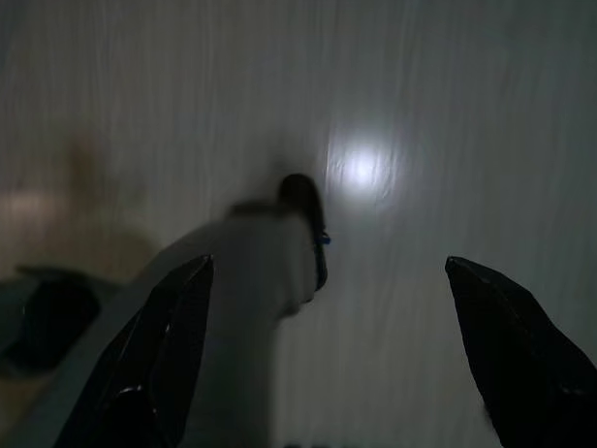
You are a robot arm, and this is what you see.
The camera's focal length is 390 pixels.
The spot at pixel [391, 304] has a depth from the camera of 637 millimetres.
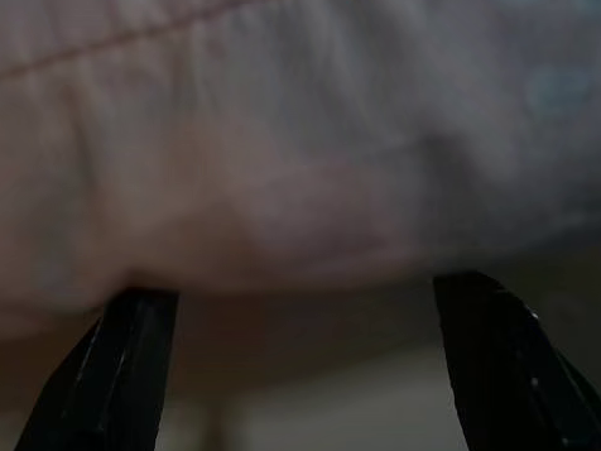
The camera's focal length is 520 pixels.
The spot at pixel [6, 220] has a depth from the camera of 79 millimetres.
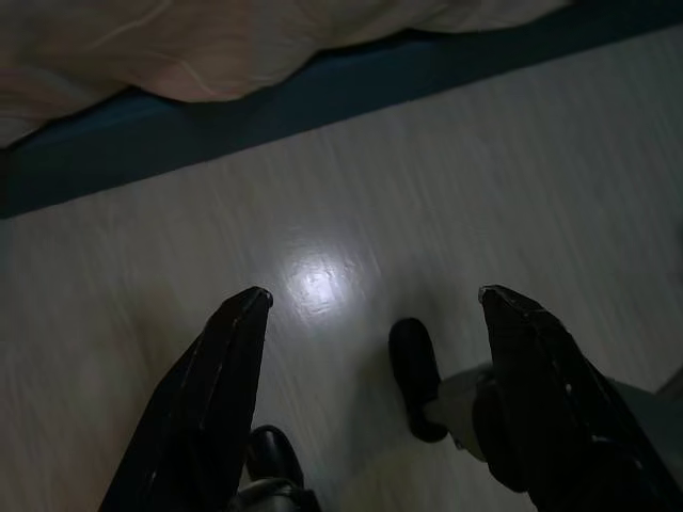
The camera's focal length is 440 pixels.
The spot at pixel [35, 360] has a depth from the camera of 574 millimetres.
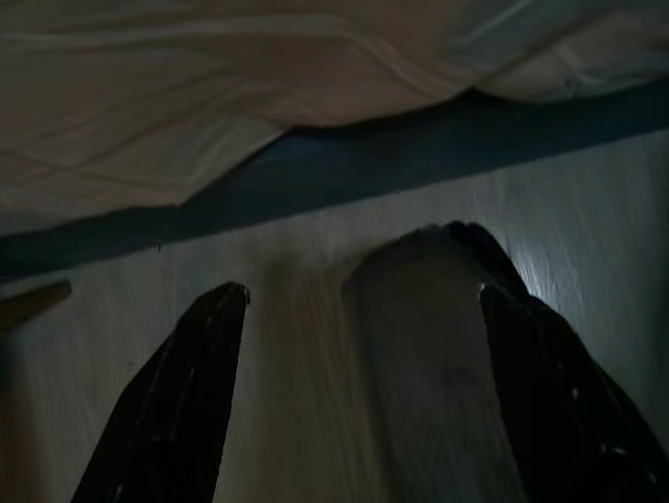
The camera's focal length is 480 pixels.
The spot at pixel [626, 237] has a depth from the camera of 433 millimetres.
